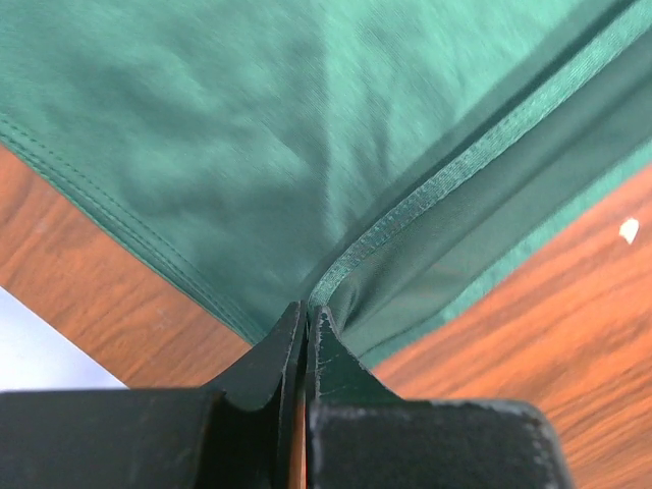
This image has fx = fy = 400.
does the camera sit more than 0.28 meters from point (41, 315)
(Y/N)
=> N.
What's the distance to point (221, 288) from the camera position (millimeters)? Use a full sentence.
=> In this image, the depth of point (221, 288) is roughly 170 millimeters.
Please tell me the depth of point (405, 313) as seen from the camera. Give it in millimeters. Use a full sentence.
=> Measured from the camera, point (405, 313) is 174 millimeters away.
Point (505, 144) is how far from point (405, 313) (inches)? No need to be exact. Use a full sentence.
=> From point (405, 313) to point (505, 144) it is 3 inches.
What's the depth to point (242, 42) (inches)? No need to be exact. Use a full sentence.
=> The distance from the camera to point (242, 42) is 5 inches.
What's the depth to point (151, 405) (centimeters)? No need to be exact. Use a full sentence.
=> From where the picture was taken, point (151, 405) is about 3 centimeters away.
